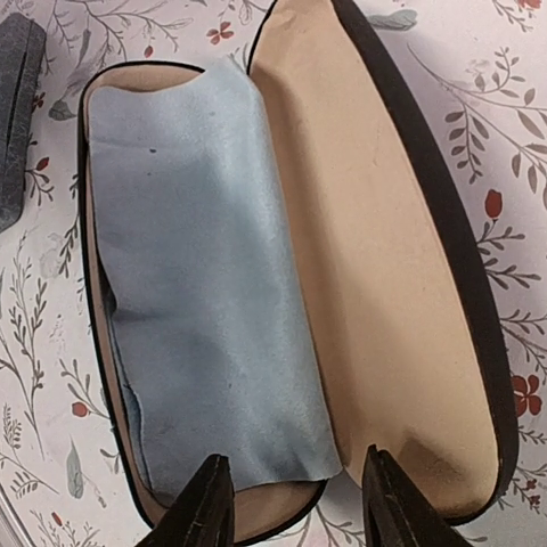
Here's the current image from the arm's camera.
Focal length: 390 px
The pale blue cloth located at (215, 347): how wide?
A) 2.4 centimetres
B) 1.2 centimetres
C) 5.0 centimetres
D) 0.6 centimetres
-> C)
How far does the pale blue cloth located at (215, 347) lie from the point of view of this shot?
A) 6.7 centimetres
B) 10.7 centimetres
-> B)
